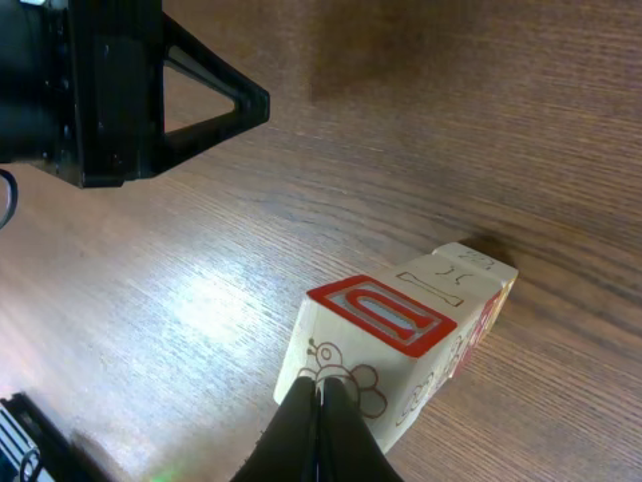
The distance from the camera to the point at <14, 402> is 47.9 cm.
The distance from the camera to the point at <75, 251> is 38.4 cm.
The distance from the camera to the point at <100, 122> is 13.8 cm.
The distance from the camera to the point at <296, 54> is 23.7 cm.
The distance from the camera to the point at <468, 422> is 20.5 cm.
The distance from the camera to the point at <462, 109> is 19.3 cm.
